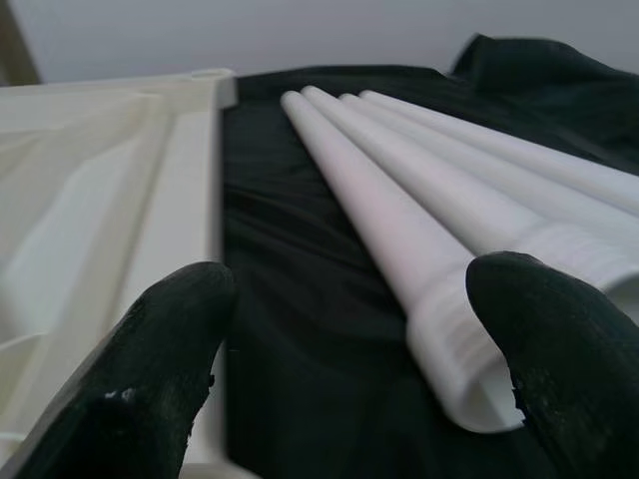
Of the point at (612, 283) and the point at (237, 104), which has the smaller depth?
point at (612, 283)
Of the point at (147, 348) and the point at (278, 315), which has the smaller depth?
point at (147, 348)
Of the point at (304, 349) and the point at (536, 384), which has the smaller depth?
point at (536, 384)
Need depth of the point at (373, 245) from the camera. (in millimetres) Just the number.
186
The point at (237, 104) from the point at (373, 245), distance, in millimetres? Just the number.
325
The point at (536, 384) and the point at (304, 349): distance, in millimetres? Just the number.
88
